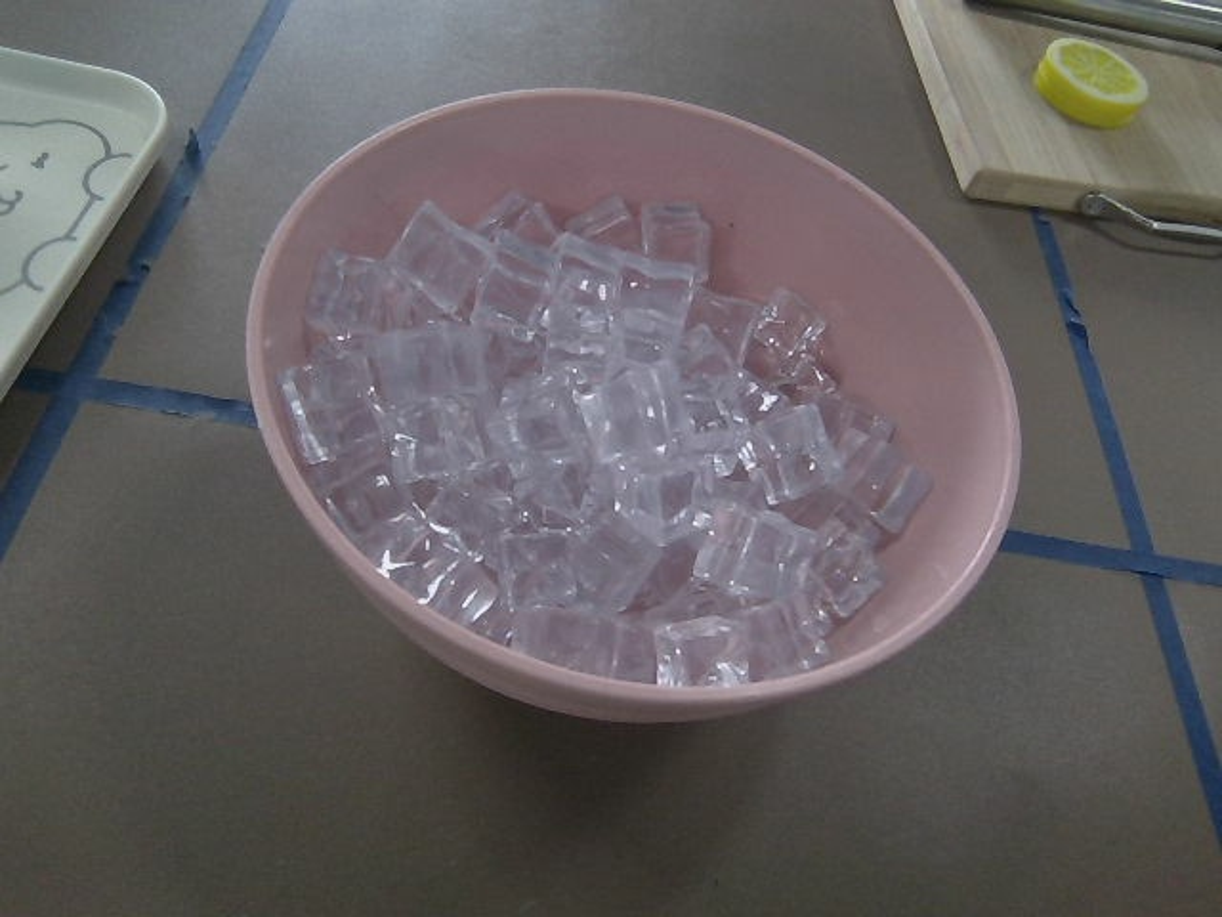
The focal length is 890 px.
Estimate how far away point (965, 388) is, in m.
0.258
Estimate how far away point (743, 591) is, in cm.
23.8
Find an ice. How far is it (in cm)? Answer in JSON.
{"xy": [701, 650], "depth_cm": 21.4}
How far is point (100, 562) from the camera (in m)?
0.268
